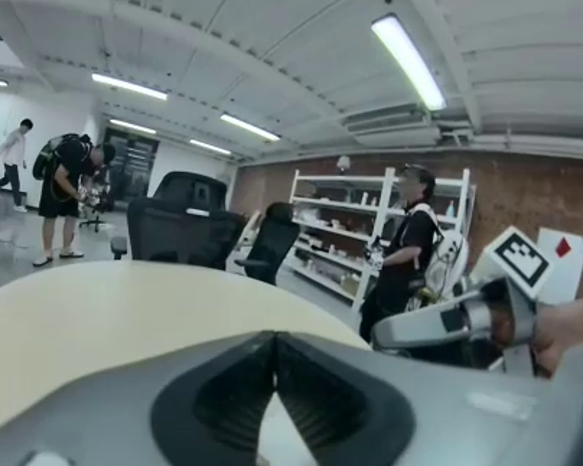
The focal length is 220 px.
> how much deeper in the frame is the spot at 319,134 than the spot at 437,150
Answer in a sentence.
The camera's distance to the spot at 319,134 is greater than its distance to the spot at 437,150 by 1.24m.
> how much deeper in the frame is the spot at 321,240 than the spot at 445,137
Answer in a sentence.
The camera's distance to the spot at 321,240 is greater than its distance to the spot at 445,137 by 1.35m.
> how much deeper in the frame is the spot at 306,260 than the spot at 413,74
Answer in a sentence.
The camera's distance to the spot at 306,260 is greater than its distance to the spot at 413,74 by 2.35m.
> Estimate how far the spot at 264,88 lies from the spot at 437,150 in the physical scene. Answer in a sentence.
Between the spot at 437,150 and the spot at 264,88, the distance is 2.45m.
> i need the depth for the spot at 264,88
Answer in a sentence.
The distance from the camera to the spot at 264,88 comes out to 2.58m.
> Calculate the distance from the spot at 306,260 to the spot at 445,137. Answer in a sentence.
Between the spot at 306,260 and the spot at 445,137, the distance is 2.72m.
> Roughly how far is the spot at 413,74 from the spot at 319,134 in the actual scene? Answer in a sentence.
The real-world distance between the spot at 413,74 and the spot at 319,134 is approximately 2.53m.
